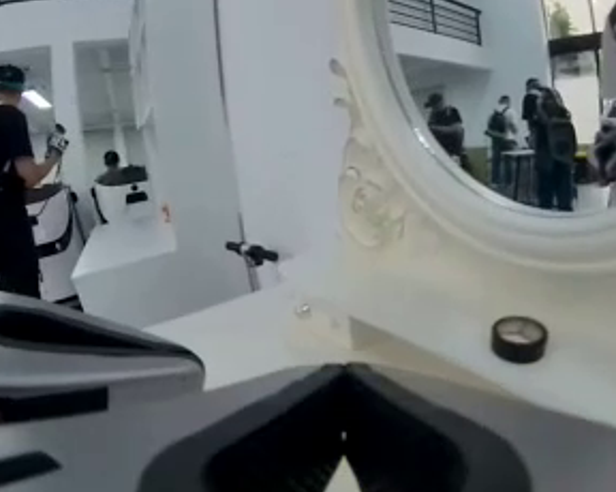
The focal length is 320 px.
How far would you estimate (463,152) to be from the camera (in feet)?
1.152

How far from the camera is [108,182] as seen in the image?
7.350 feet

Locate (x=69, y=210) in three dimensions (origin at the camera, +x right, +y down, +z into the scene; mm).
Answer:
(-1814, -218, 2206)

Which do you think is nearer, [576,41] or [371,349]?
[576,41]

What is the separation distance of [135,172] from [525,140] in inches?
100.82

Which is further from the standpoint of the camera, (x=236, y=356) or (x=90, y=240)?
(x=90, y=240)

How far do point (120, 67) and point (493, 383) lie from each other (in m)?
4.030

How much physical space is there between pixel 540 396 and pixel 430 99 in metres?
0.354

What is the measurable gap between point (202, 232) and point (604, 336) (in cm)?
113.7

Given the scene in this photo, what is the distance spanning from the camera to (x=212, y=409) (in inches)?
2.96

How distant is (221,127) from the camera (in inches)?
43.09

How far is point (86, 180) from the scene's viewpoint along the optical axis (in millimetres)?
2673

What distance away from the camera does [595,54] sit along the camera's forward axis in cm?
19.4

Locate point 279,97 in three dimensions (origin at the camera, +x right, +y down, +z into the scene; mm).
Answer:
(-75, -351, 719)

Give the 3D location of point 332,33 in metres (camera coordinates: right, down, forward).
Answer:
(0.035, -0.369, 0.488)

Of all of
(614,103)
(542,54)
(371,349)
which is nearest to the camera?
(614,103)

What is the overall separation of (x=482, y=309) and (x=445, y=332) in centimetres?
5.6

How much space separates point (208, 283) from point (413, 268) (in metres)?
0.928

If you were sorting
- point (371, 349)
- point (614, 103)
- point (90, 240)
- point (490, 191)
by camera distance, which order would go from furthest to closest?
point (90, 240) > point (371, 349) > point (490, 191) > point (614, 103)

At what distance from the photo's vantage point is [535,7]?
225 mm

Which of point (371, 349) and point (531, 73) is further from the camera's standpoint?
point (371, 349)

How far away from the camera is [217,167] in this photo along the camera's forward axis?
1124mm

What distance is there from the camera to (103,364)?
0.339ft
